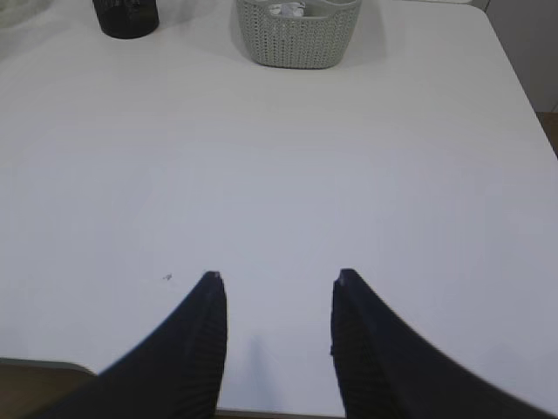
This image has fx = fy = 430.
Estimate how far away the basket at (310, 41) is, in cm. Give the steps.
Physical size ~ 13.2 cm
Opposite edges: (242, 34), (351, 34)
Size in pixels = 351 - 242 = 109 px
Distance = focal length * physical size / size in pixels = 430 * 13.2 / 109 = 52.1 cm
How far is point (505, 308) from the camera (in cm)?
35.4
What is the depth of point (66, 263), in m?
0.36
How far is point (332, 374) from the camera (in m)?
0.32
